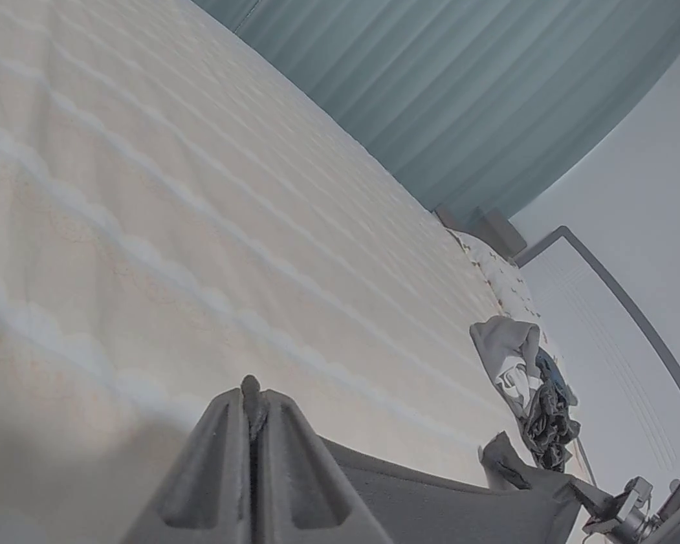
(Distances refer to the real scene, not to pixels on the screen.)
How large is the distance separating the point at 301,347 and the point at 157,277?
4.69 inches

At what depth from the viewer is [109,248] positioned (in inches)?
6.09

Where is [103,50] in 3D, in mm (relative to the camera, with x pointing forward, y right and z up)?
(251, -242, 237)

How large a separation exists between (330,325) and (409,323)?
0.627ft

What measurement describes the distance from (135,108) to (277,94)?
1.842 feet

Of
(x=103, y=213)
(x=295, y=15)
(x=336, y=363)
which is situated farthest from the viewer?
(x=295, y=15)

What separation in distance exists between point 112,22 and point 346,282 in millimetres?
459

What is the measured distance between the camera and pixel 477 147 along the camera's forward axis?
66.24 inches

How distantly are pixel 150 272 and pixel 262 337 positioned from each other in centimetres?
8.6

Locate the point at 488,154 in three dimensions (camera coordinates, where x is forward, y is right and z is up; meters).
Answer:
(1.722, 0.816, 0.591)

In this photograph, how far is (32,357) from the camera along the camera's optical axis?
9.7 cm

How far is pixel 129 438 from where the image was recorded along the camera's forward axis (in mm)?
116

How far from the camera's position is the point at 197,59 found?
0.456 meters

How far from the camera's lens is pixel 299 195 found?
42.5 cm

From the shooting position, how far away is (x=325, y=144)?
0.737 m

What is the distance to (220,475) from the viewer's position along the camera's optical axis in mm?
62

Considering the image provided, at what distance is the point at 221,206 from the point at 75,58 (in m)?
0.205

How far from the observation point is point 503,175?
1820 millimetres

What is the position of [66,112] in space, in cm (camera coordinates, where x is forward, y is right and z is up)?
(16.9, -19.1, 11.3)

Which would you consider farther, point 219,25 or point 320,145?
point 219,25

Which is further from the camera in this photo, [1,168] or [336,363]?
[336,363]

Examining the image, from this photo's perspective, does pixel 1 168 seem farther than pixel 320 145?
No

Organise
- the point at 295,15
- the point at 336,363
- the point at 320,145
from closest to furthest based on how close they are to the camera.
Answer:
1. the point at 336,363
2. the point at 320,145
3. the point at 295,15
